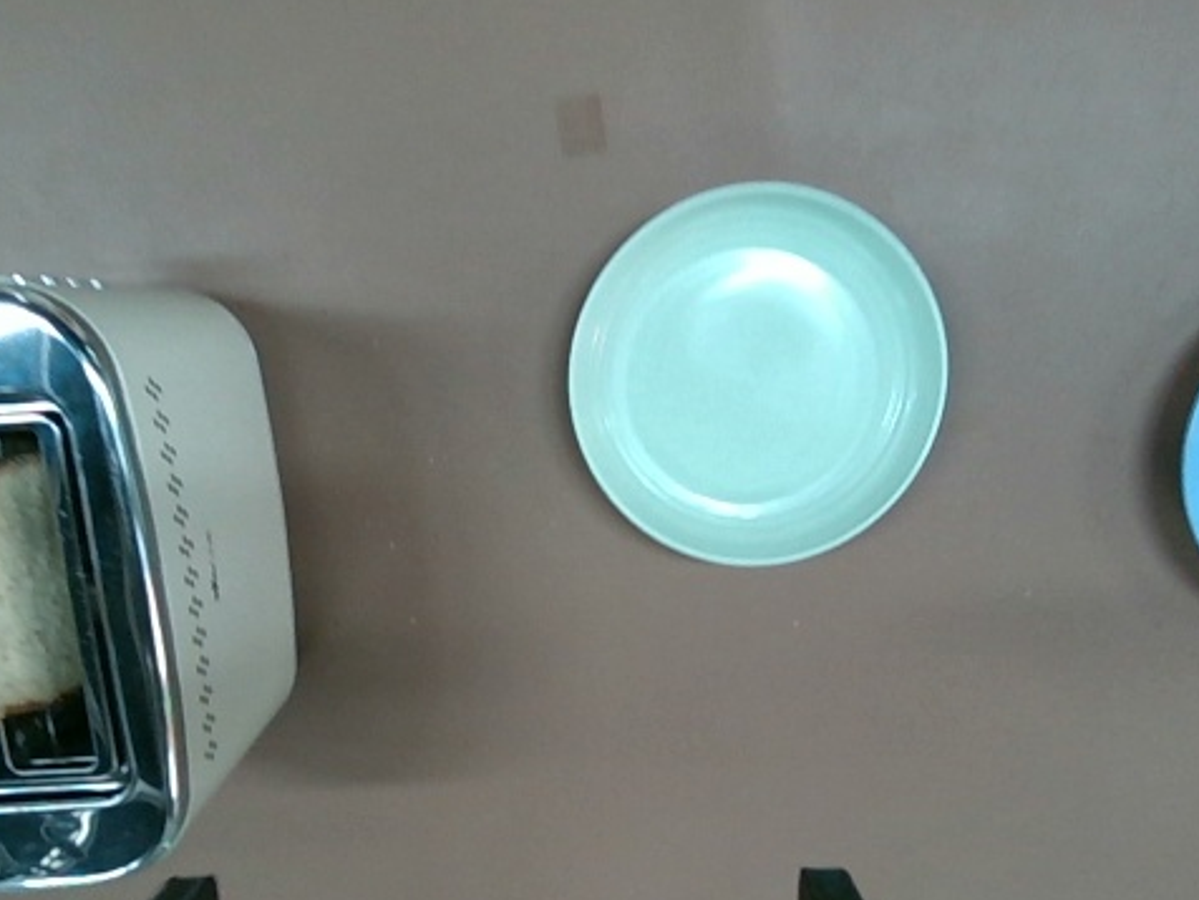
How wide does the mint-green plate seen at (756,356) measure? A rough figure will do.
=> Approximately 8 inches.
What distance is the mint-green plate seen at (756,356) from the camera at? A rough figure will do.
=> Approximately 21 inches.
